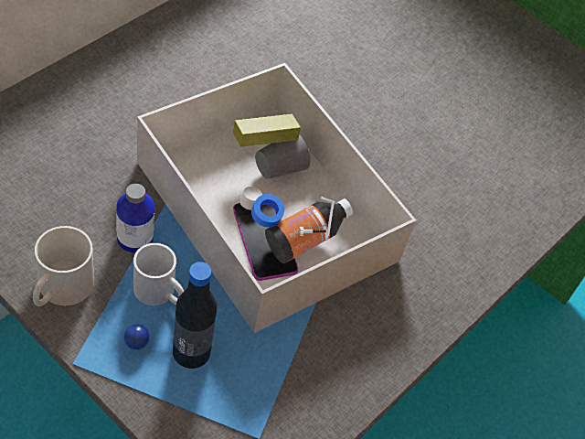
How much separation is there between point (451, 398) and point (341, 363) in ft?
2.933

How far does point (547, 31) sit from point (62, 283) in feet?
3.968

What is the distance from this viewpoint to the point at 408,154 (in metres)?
1.855

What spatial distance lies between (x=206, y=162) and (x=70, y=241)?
0.317 meters

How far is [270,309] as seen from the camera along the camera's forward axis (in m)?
1.540

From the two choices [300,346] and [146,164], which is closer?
[300,346]

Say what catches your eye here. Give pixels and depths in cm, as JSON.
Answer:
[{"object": "ball", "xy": [136, 337], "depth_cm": 150.0}, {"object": "mug", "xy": [63, 256], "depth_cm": 159.6}]

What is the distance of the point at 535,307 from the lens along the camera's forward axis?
2575mm

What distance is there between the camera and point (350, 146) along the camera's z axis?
1686 mm

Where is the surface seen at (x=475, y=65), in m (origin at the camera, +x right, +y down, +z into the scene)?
(0.380, -0.319, 2.028)

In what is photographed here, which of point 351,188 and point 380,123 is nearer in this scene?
point 351,188

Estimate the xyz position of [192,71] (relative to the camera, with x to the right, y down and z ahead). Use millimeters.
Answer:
(-195, -288, 1906)

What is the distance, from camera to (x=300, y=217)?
63.93 inches

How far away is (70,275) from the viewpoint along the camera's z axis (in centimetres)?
149.6

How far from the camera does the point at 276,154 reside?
67.57 inches

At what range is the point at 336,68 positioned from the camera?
6.453ft

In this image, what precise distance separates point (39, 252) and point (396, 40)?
902mm

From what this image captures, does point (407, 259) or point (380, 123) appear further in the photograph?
point (380, 123)
